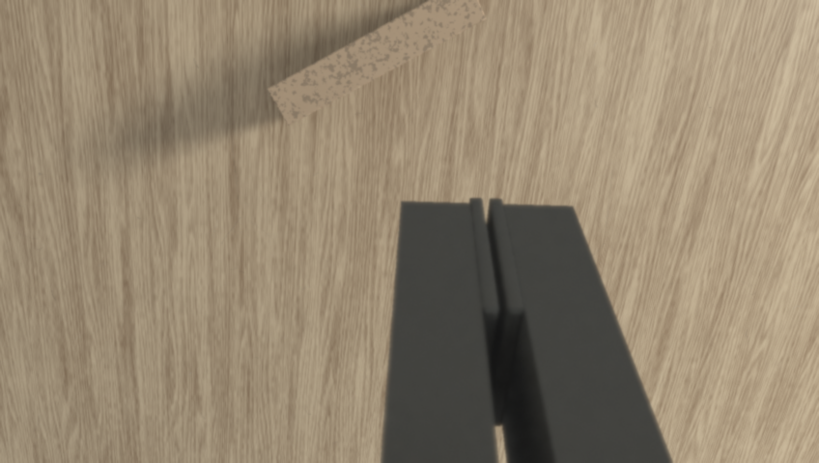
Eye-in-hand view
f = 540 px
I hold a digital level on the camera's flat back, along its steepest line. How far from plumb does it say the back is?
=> approx. 71 degrees
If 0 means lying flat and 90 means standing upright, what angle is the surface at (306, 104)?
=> approx. 0 degrees
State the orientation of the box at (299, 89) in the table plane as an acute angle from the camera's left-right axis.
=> approx. 27 degrees
